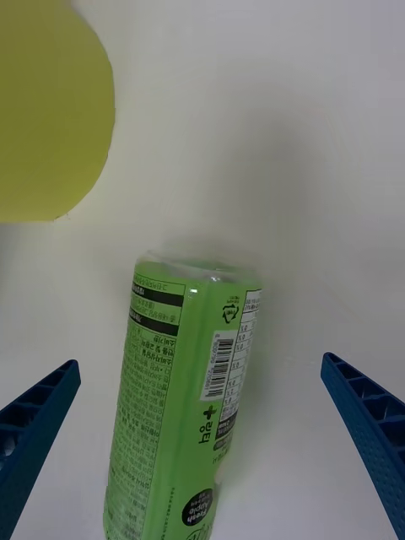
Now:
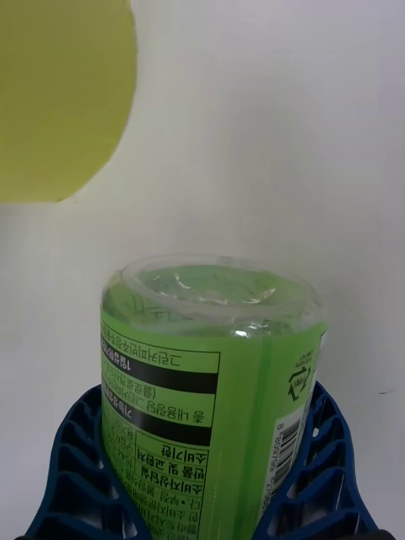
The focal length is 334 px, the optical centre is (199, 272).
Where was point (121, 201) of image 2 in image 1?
[107, 215]
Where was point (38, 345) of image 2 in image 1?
[43, 345]
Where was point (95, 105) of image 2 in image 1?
[79, 138]
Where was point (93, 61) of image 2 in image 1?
[74, 104]
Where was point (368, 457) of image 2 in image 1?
[316, 426]
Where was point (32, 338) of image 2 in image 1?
[38, 339]
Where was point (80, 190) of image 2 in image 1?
[74, 208]
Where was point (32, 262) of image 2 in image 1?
[37, 272]
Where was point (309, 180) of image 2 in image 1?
[252, 189]
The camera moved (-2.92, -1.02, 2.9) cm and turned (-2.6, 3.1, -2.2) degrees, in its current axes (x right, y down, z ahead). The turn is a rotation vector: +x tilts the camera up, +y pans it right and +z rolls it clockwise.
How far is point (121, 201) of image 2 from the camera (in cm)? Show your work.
Match in image 1: (107, 215)
Lens distortion: small
With the camera's turn undone = (107, 215) rotated by (2.6, -3.1, 2.2) degrees = (89, 194)
Parallax in x = 89 − 121 = -32 px
Pixels from centre = 89 − 199 = -110 px
Depth = (focal length × move right − pixels from centre × move ahead) ÷ parallax = (334 × (-2.92) − (-110) × 2.9) ÷ (-32) = (-975.28 − (-319)) ÷ (-32) = -656.28 ÷ (-32) = 20.5 cm
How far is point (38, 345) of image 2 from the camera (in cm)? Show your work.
Match in image 1: (43, 345)
Lens distortion: small
With the camera's turn undone = (43, 345) rotated by (2.6, -3.1, 2.2) degrees = (19, 325)
Parallax in y = 325 − 345 = -20 px
Pixels from centre = 325 − 272 = 53 px
Depth = (focal length × move down − pixels from centre × move ahead) ÷ parallax = (334 × (-1.02) − 53 × 2.9) ÷ (-20) = (-340.68 − 153.7) ÷ (-20) = -494.38 ÷ (-20) = 24.7 cm
